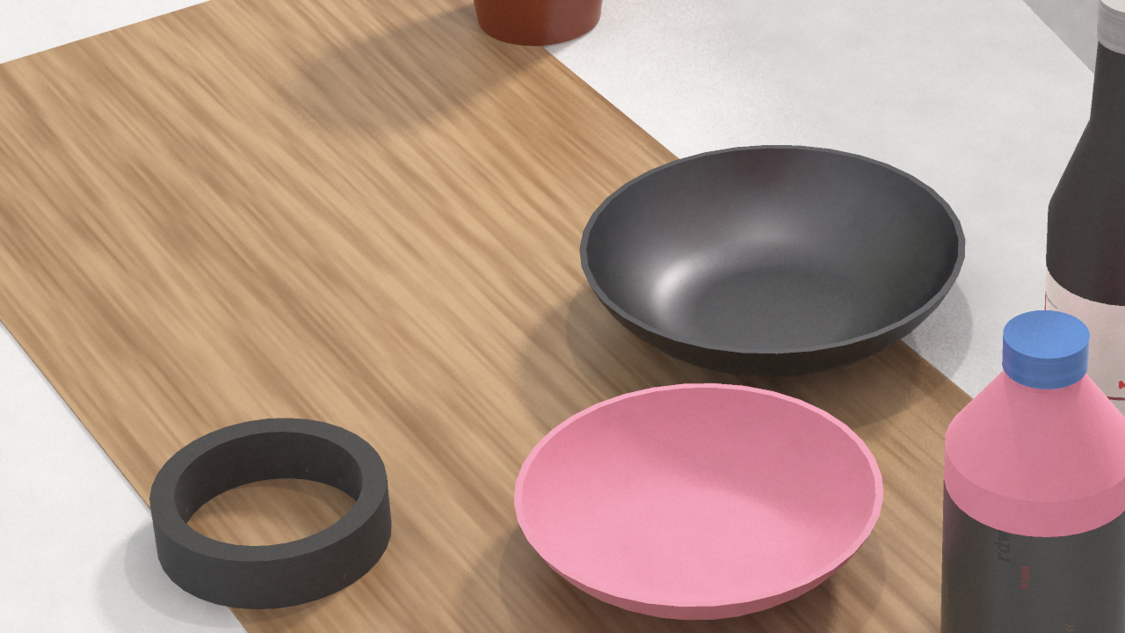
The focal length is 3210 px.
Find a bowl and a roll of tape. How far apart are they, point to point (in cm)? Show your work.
Bowl: at (772, 258), depth ≈ 144.7 cm
Roll of tape: at (276, 563), depth ≈ 125.1 cm
Gap across the image ≈ 24.0 cm
Depth gap = 144.7 - 125.1 = 19.6 cm
Straight-line distance = sqrt(gap across the image^2 + depth gap^2) = sqrt(24.0^2 + 19.6^2) = 31.0 cm
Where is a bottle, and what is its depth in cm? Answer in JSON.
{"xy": [1035, 492], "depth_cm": 111.9}
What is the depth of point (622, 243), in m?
1.427
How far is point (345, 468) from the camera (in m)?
1.314
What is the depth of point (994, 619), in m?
1.154
